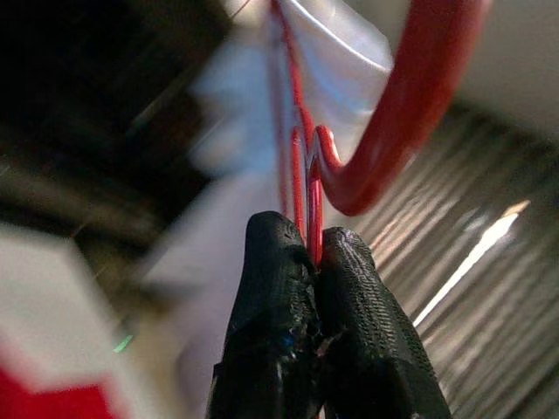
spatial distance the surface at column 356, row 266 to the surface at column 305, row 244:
14 millimeters
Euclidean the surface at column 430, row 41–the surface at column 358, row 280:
46 millimeters
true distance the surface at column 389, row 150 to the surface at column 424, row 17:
25 millimeters
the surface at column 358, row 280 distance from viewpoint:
67 millimeters
